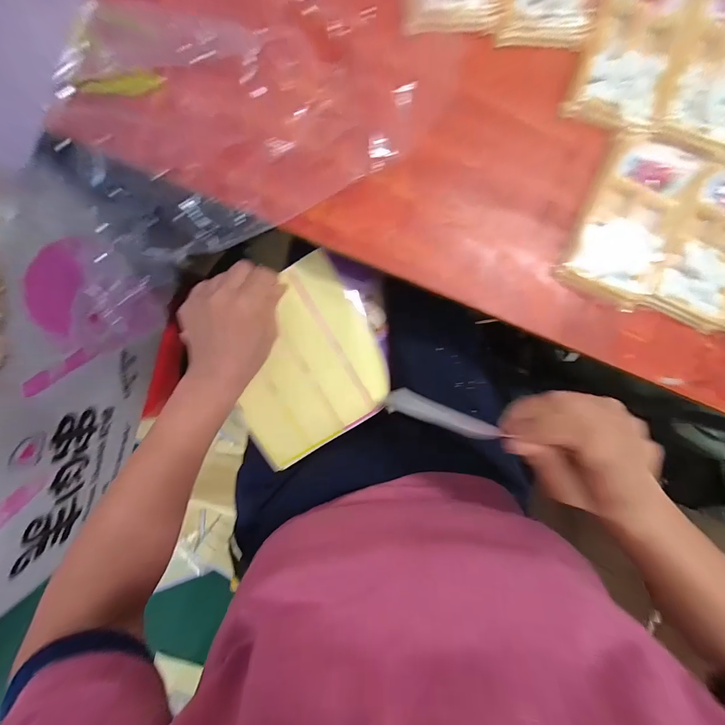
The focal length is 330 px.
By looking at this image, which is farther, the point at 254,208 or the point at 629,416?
the point at 254,208

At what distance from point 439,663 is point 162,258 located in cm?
35.0

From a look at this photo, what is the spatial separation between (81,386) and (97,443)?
106mm

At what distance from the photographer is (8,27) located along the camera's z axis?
304mm

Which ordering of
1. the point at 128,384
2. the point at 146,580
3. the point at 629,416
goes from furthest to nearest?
the point at 128,384, the point at 146,580, the point at 629,416

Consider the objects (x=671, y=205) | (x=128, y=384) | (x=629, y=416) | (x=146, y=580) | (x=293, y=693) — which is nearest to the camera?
(x=293, y=693)

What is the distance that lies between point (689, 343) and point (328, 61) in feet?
1.34

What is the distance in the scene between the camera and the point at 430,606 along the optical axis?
0.638ft

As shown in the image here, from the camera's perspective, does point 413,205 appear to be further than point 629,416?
Yes

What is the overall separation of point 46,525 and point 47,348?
0.24 meters

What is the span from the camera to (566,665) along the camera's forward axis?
6.85 inches

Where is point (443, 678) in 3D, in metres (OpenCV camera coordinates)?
(0.040, 0.155, 0.163)

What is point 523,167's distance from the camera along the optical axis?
297 mm

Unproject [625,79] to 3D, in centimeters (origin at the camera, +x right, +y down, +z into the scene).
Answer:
(22.7, -24.4, 28.6)

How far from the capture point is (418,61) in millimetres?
282

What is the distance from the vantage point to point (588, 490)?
0.20 metres

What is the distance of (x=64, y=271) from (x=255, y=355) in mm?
232

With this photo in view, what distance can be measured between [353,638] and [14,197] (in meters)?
0.42

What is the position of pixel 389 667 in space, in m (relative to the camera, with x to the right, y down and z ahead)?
(0.014, 0.154, 0.167)

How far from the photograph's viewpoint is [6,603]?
0.39 m

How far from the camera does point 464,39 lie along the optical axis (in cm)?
29.3

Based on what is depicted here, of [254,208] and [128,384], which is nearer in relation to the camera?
[254,208]

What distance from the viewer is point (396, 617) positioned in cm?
18.8
